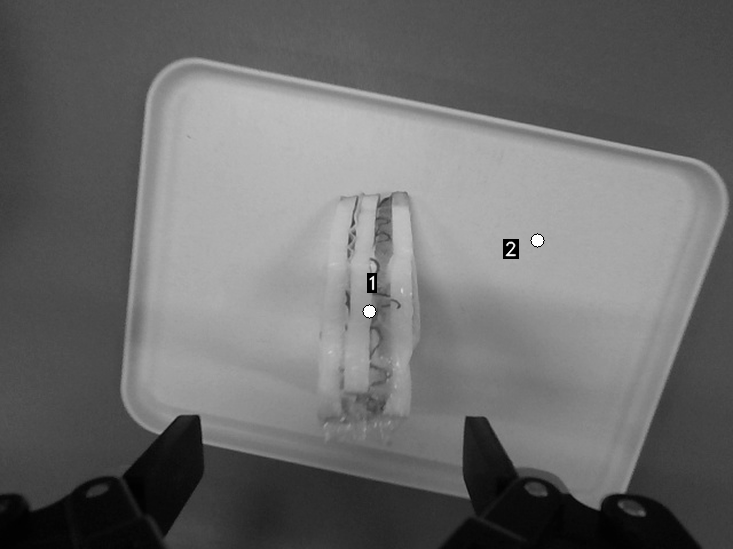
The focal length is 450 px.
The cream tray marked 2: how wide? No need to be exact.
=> 11 inches
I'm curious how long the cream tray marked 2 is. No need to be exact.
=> 15 inches
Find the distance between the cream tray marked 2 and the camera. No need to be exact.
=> 12 inches
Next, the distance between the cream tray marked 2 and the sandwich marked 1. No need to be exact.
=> 5 inches
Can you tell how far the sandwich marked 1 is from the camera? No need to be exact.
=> 9 inches
